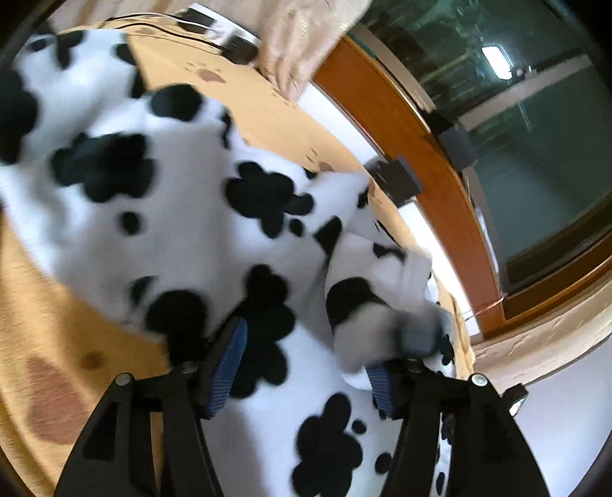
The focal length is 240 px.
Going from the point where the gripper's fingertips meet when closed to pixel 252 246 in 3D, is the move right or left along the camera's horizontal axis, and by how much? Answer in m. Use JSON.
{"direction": "left", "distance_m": 0.031}

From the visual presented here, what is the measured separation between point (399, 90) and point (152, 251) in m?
0.443

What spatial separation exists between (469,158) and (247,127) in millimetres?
402

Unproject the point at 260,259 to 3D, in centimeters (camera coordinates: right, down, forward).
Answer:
(-2.6, 0.1, 14.6)

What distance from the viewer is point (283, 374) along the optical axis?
127mm

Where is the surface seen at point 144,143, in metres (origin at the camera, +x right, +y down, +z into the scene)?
(-0.086, -0.063, 0.096)

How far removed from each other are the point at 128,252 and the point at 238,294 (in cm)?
6.3

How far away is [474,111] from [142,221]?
617 millimetres

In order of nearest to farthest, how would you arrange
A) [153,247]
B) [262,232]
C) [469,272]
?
1. [153,247]
2. [262,232]
3. [469,272]

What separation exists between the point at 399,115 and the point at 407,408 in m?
0.445

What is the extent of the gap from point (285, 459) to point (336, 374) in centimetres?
7.4

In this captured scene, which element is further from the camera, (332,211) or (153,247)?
(332,211)

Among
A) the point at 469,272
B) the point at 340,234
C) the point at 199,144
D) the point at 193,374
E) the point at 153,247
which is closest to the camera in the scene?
the point at 193,374

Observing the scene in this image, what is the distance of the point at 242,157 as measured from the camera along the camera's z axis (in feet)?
0.565

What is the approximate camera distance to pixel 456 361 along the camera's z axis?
17.43 inches

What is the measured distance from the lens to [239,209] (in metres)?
0.148

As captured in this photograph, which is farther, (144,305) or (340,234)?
(340,234)

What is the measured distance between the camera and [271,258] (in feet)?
0.500

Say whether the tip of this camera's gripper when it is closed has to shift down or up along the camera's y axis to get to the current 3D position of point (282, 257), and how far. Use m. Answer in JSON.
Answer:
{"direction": "up", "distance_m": 0.035}

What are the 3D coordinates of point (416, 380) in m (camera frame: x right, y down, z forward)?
(0.042, 0.045, 0.070)

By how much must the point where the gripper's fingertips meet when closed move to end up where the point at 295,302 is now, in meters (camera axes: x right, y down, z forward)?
(-0.004, -0.005, 0.025)

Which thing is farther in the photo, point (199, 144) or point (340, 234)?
point (340, 234)

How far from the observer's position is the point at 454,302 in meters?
0.598

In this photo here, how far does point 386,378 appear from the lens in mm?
78

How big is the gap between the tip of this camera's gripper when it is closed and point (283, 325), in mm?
18

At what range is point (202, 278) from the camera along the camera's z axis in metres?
0.108

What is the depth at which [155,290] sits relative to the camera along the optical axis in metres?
0.091
